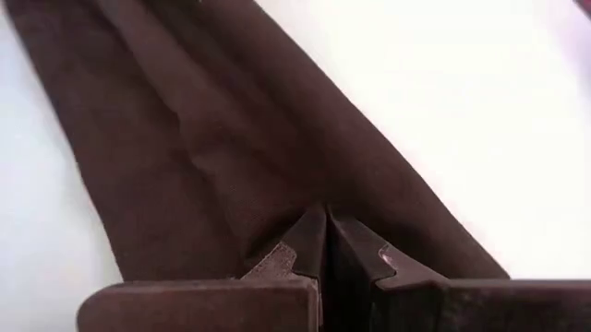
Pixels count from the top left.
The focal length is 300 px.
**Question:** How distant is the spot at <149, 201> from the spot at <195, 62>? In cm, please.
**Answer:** 7.4

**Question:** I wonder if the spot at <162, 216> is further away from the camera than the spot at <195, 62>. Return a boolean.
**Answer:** False

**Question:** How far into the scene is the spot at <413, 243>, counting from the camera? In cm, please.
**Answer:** 12.7

